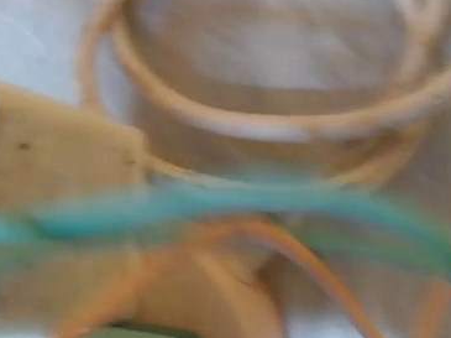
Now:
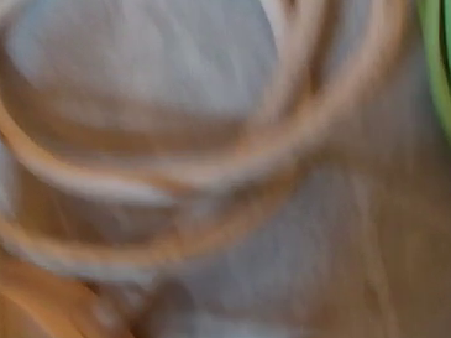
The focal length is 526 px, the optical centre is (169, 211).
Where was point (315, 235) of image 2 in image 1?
[436, 197]
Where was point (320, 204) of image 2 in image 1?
[441, 170]
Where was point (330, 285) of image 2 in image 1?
[448, 242]
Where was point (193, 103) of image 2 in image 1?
[329, 78]
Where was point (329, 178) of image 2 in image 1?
[448, 148]
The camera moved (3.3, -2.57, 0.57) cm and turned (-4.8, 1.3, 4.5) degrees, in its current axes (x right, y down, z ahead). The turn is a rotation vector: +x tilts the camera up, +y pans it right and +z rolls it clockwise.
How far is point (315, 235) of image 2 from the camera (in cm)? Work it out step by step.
Same point in image 1: (436, 197)
Lens distortion: too large to triangulate
Depth: about 12.1 cm
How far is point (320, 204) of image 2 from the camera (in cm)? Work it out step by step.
Same point in image 1: (441, 170)
Lens distortion: too large to triangulate
Depth: about 12.0 cm
